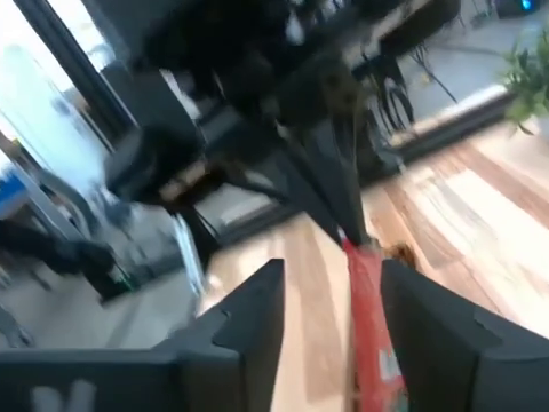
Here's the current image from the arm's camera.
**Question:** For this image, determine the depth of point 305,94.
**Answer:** About 157 millimeters.

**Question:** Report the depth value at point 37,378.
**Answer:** About 37 millimeters.

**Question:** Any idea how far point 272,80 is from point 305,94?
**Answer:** About 21 millimeters.

